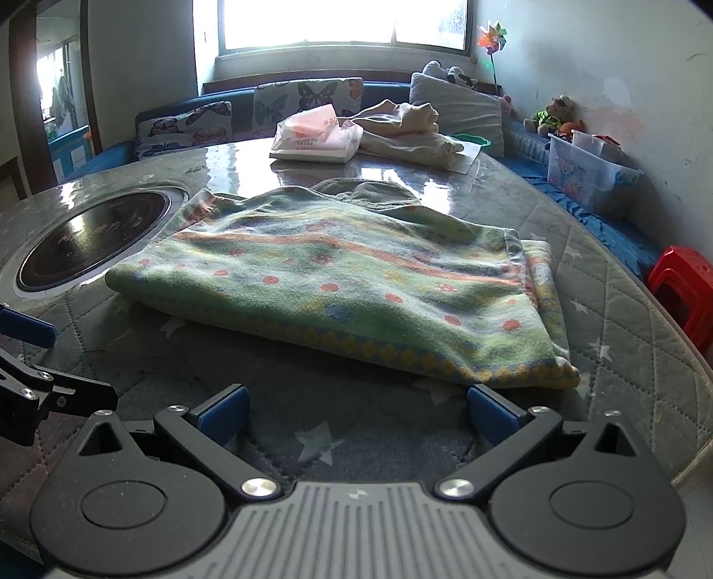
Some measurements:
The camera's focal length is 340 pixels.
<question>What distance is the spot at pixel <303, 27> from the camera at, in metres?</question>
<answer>The distance from the camera to the spot at pixel <303, 27> is 2.076 m.</answer>
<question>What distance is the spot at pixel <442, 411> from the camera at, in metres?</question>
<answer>The distance from the camera to the spot at pixel <442, 411> is 0.150 m.</answer>
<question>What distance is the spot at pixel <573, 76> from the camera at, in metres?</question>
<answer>The distance from the camera to the spot at pixel <573, 76> is 1.291 m.</answer>
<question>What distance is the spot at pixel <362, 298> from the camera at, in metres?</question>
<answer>The distance from the camera to the spot at pixel <362, 298> is 0.177 m.</answer>
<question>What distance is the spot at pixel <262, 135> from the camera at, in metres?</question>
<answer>The distance from the camera to the spot at pixel <262, 135> is 1.693 m.</answer>
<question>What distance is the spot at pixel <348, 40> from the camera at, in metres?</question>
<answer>The distance from the camera to the spot at pixel <348, 40> is 2.193 m.</answer>
